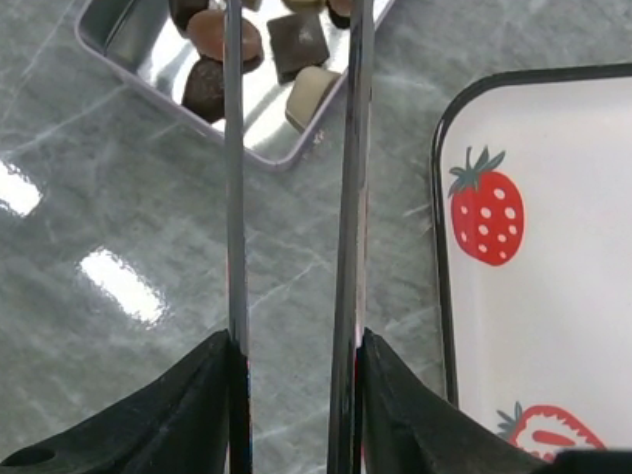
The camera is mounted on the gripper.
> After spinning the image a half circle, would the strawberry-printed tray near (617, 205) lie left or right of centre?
Left.
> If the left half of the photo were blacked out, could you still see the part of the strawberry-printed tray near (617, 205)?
Yes.
